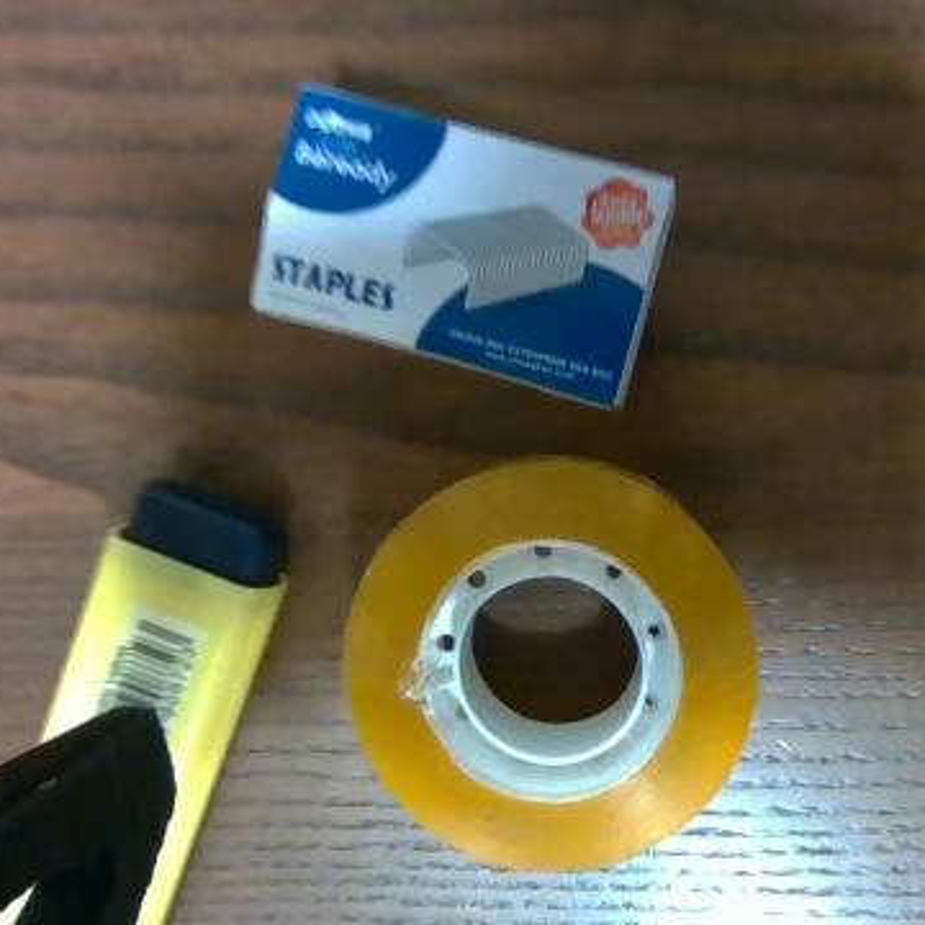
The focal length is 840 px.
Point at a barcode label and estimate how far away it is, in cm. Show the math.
Pixel: (155, 659)
Edge pixels: (115, 657), (188, 683)
Span in the image = sqrt((188 - 115)^2 + (683 - 657)^2) = 77 px
Real span: about 1.1 cm
Distance = focal length * real span / span in the image = 840 * 1.1 / 77 = 12.0 cm
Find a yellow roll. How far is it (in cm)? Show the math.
Pixel: (576, 792)
Edge pixels: (406, 520), (697, 811)
Span in the image = sqrt((697 - 406)^2 + (811 - 520)^2) = 412 px
Real span: about 5.5 cm
Distance = focal length * real span / span in the image = 840 * 5.5 / 412 = 11.2 cm
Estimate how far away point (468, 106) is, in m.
0.12
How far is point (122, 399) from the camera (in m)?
0.13
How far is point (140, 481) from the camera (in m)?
0.13
